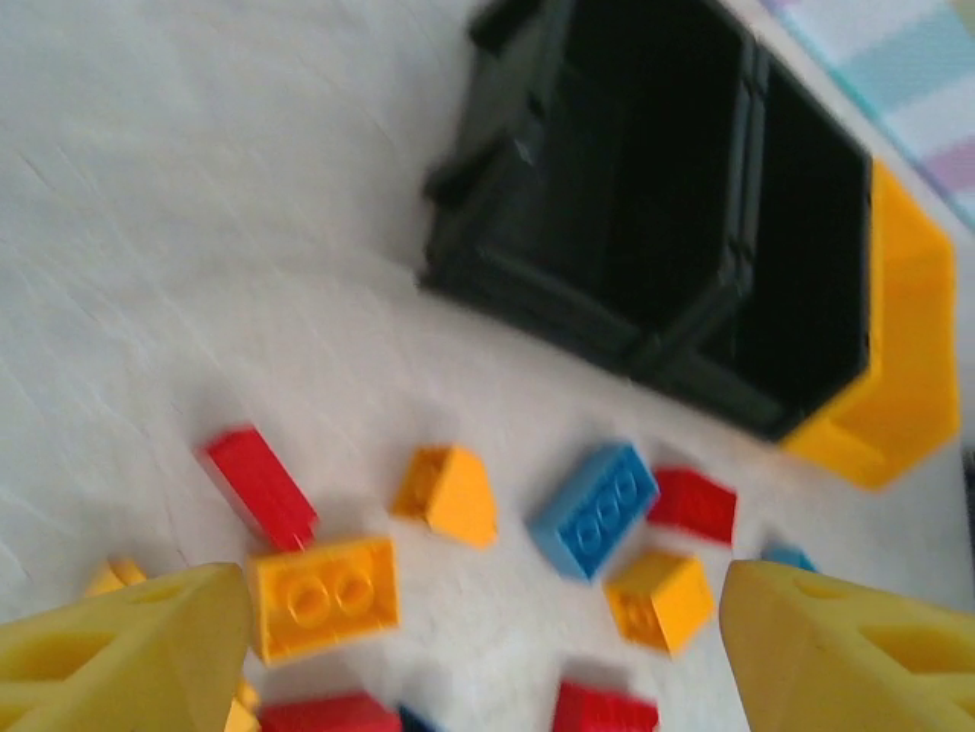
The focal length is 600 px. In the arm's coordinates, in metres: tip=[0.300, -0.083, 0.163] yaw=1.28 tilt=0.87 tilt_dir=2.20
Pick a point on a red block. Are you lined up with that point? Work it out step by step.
Red block: pixel (279, 510)
Spot straight below the gripper: (264, 543)
Gap right in the picture ≈ 0.003 m
Gap up in the picture ≈ 0.010 m
Picture right, in the arm's axes = (cos(yaw), sin(yaw)) = (cos(1.28), sin(1.28)) = (0.287, 0.958)
Picture up, in the arm's axes = (-sin(yaw), cos(yaw)) = (-0.958, 0.287)
Move = gap right * picture right + gap up * picture up = 0.003 * (0.287, 0.958) + 0.010 * (-0.958, 0.287) = (-0.009, 0.006) m
Goal = tip + move = (0.300, -0.083) + (-0.009, 0.006) = (0.291, -0.077) m
Distance to move = sqrt((-0.009)^2 + 0.006^2) = 0.011 m
Lined up (within 0.02 m)? 0.011 < 0.02, so yes
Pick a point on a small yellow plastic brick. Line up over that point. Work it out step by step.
Small yellow plastic brick: pixel (661, 601)
Spot straight below the gripper: (264, 543)
Gap right in the picture ≈ 0.181 m
Gap up in the picture ≈ -0.036 m
Picture right, in the arm's axes = (cos(yaw), sin(yaw)) = (cos(1.28), sin(1.28)) = (0.287, 0.958)
Picture up, in the arm's axes = (-sin(yaw), cos(yaw)) = (-0.958, 0.287)
Move = gap right * picture right + gap up * picture up = 0.181 * (0.287, 0.958) + (-0.036) * (-0.958, 0.287) = (0.086, 0.163) m
Goal = tip + move = (0.300, -0.083) + (0.086, 0.163) = (0.386, 0.080) m
Distance to move = sqrt(0.086^2 + 0.163^2) = 0.184 m
Lined up already (within 0.02 m)? 0.184 >= 0.02, so no
